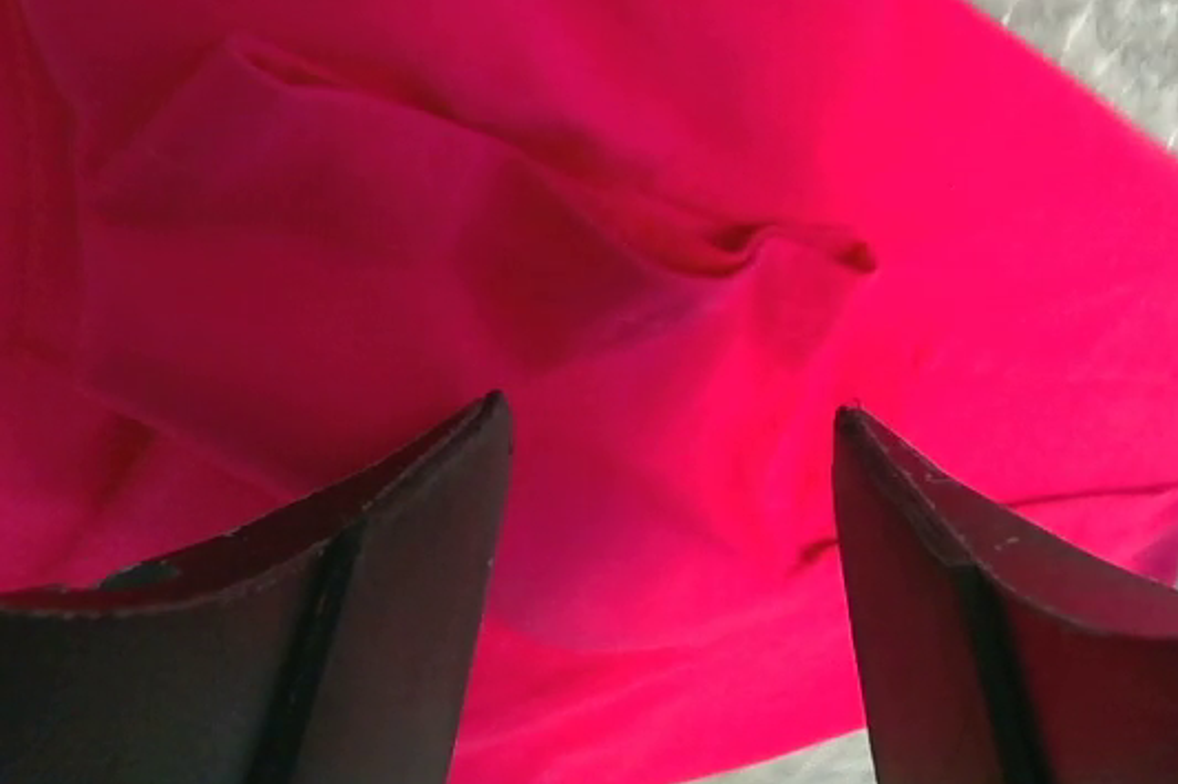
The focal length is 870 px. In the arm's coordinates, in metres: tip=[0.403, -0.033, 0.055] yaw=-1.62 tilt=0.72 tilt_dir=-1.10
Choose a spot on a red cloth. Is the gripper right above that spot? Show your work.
Red cloth: at (421, 98)
Spot straight below the gripper: (581, 344)
Gap right in the image ~ -0.023 m
Gap up in the image ~ 0.052 m
Image right, in the arm's axes = (cos(yaw), sin(yaw)) = (cos(-1.62), sin(-1.62)) = (-0.049, -0.999)
Image up, in the arm's axes = (-sin(yaw), cos(yaw)) = (0.999, -0.049)
Move = gap right * image right + gap up * image up = -0.023 * (-0.049, -0.999) + 0.052 * (0.999, -0.049) = (0.053, 0.020) m
New position = tip + move = (0.403, -0.033) + (0.053, 0.020) = (0.456, -0.013) m
Distance to move = sqrt(0.053**2 + 0.020**2) = 0.057 m
Lined up (within 0.02 m)? 0.057 >= 0.02, so no
